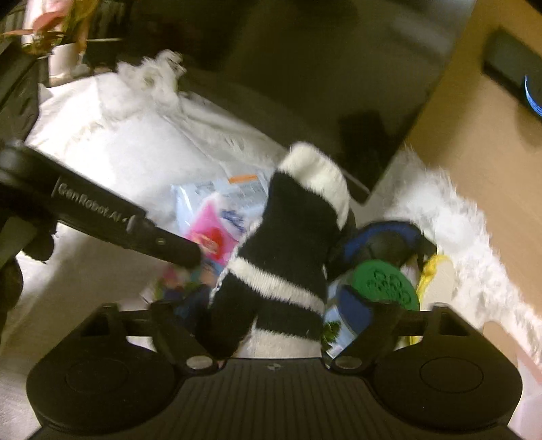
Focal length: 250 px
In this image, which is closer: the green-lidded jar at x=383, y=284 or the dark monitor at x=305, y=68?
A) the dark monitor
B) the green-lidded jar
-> B) the green-lidded jar
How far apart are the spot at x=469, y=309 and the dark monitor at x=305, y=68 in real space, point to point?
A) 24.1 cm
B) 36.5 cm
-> B) 36.5 cm
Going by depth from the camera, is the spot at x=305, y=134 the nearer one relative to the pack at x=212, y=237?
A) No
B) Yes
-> A) No
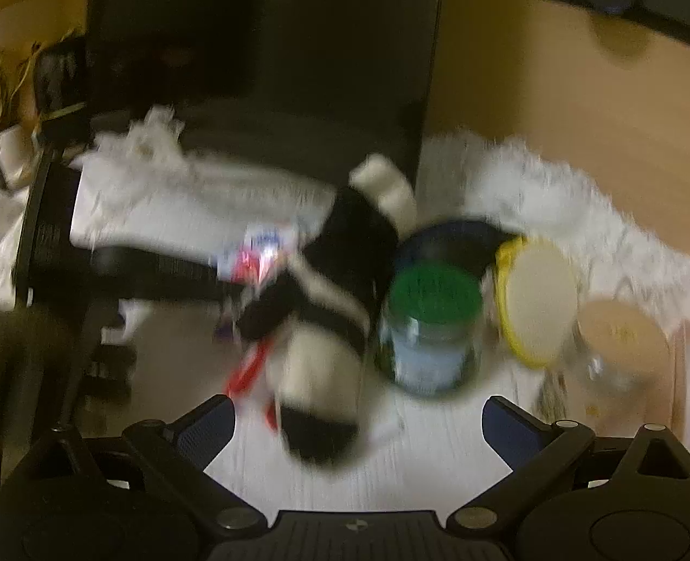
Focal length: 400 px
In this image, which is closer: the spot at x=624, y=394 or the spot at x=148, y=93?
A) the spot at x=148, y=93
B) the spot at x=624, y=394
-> B) the spot at x=624, y=394
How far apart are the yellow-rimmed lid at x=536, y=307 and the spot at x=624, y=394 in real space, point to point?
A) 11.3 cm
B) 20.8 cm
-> A) 11.3 cm
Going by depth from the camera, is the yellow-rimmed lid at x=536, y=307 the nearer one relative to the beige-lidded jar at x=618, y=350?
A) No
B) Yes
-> A) No
